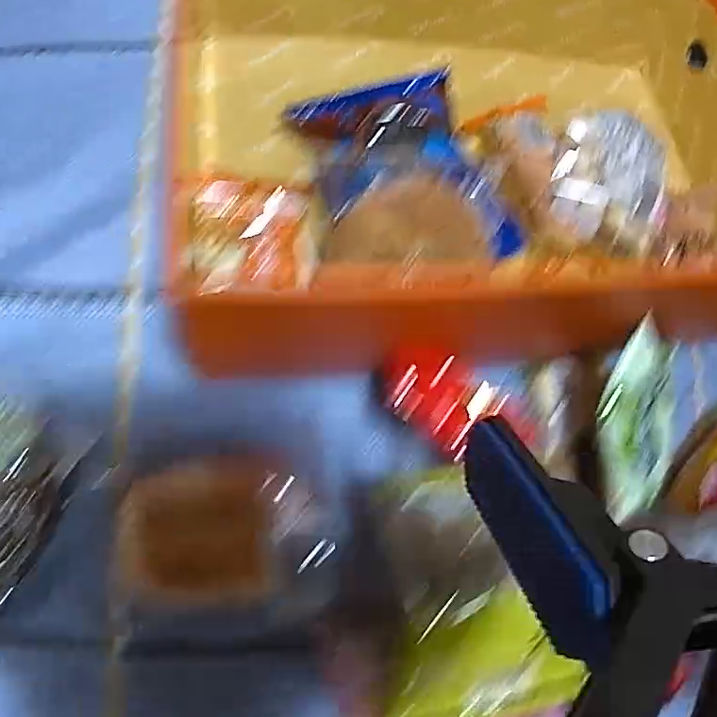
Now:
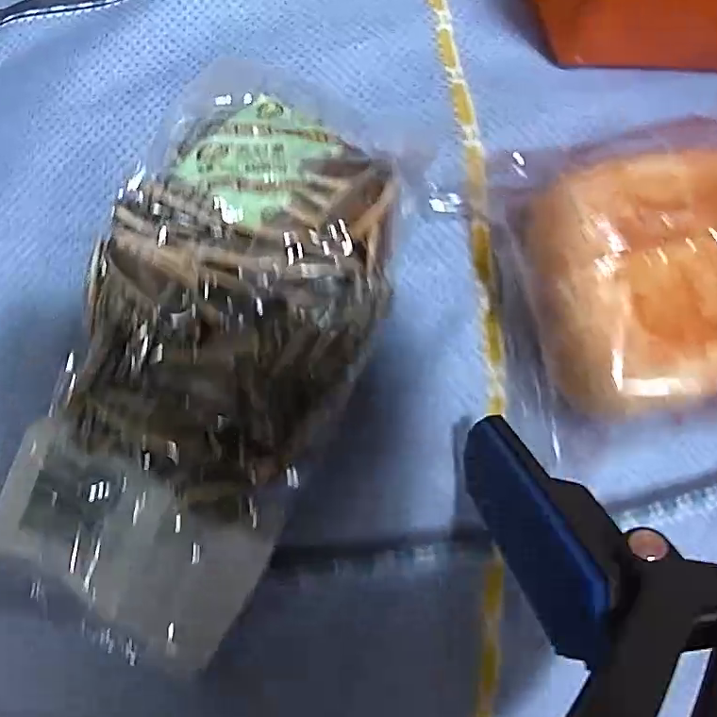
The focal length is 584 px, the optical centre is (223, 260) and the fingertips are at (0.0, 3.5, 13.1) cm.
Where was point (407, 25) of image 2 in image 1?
[107, 350]
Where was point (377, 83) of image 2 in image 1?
[78, 393]
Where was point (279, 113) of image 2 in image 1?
[13, 415]
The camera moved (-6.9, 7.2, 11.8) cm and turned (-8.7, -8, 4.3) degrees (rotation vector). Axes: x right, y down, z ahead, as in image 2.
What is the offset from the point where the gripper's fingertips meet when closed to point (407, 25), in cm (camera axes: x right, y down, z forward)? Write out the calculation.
Same point in image 1: (107, 350)
Lens distortion: too large to triangulate
Estimated depth ~ 15.3 cm
Right of the camera ~ 5.3 cm
Down from the camera ~ -6.8 cm
From the fingertips = (right, down, depth) - fingertips = (5.3, -6.8, 15.3) - (0.0, 3.5, 13.1) = (5.3, -10.3, 2.2) cm
If I closed now, would that point be between the fingertips? no
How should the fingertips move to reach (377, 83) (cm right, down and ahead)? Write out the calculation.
Same point in image 1: (78, 393)
Lens distortion: too large to triangulate
Estimated depth ~ 15.0 cm
Right of the camera ~ 4.2 cm
Down from the camera ~ -4.8 cm
From the fingertips = (right, down, depth) - fingertips = (4.2, -4.8, 15.0) - (0.0, 3.5, 13.1) = (4.2, -8.3, 1.9) cm
If I closed now, would that point be between the fingertips? no
